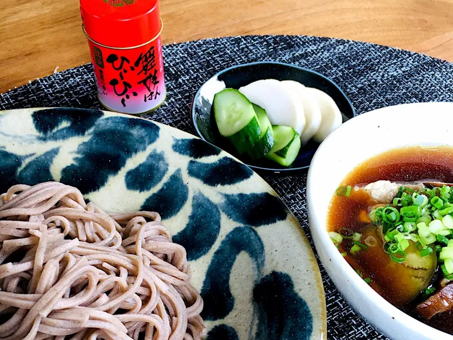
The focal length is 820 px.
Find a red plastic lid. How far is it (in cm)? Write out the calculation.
Location: (120, 12)
Edge pixels: (79, 2), (159, 20)
Apparent size = sqrt((159 - 79)^2 + (20 - 2)^2) = 82 px
Actual size: about 4.2 cm
Distance = focal length * actual size / apparent size = 820 * 4.2 / 82 = 42.0 cm
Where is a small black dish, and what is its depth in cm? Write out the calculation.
Location: (248, 77)
Edge pixels: (192, 106), (353, 108)
Apparent size = sqrt((353 - 192)^2 + (108 - 106)^2) = 161 px
Actual size: about 9.2 cm
Distance = focal length * actual size / apparent size = 820 * 9.2 / 161 = 46.9 cm
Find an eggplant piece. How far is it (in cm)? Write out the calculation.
Location: (393, 271)
Edge pixels: (360, 240), (424, 289)
Apparent size = sqrt((424 - 360)^2 + (289 - 240)^2) = 81 px
Actual size: about 3.8 cm
Distance = focal length * actual size / apparent size = 820 * 3.8 / 81 = 38.5 cm
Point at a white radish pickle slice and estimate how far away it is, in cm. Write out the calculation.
Location: (276, 102)
Edge pixels: (249, 83), (305, 123)
Apparent size = sqrt((305 - 249)^2 + (123 - 83)^2) = 69 px
Actual size: about 3.8 cm
Distance = focal length * actual size / apparent size = 820 * 3.8 / 69 = 45.2 cm
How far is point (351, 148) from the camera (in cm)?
40.4
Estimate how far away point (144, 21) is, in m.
0.420
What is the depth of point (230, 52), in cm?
50.8
